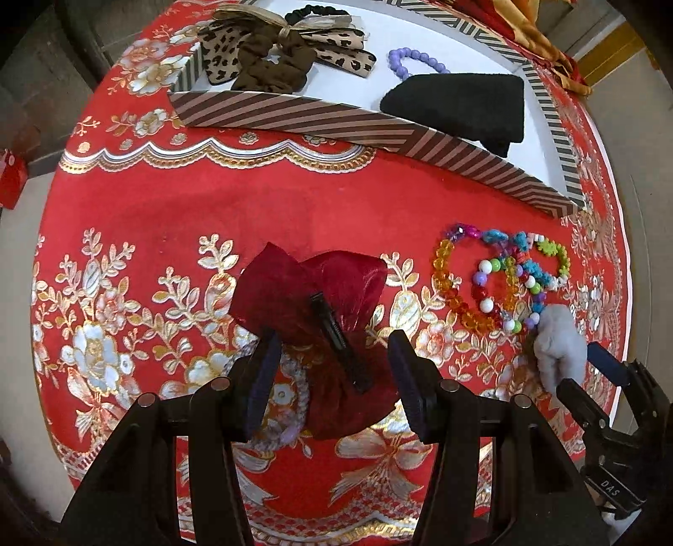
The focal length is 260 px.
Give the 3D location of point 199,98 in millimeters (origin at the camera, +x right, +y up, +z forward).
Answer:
(-76, 100, 107)

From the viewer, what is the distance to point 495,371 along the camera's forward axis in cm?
15.2

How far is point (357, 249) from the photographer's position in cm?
14.5

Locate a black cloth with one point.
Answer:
[462, 105]

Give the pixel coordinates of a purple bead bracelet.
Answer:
(416, 60)

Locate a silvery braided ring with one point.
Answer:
(294, 403)

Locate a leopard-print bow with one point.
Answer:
(227, 58)

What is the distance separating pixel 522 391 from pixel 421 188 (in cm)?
18.1

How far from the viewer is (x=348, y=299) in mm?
128

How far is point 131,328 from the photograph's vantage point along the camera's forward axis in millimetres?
121

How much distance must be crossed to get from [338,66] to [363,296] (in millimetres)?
174

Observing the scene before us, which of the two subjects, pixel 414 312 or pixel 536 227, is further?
pixel 536 227

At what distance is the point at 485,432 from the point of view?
0.063 metres

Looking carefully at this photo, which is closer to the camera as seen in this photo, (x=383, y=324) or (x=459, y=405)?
(x=459, y=405)

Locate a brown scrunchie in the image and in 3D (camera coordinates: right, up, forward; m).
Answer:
(269, 63), at (-0.044, 0.144, 0.129)

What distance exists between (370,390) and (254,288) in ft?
0.257

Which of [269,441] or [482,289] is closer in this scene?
[269,441]

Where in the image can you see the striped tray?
(336, 122)

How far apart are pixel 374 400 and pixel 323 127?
15.6 cm

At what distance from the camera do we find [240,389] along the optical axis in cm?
7.7

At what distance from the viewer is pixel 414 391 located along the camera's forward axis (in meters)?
0.080

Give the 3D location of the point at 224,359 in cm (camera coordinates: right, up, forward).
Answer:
(-6.0, -4.7, 12.9)

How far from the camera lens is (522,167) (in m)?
0.177
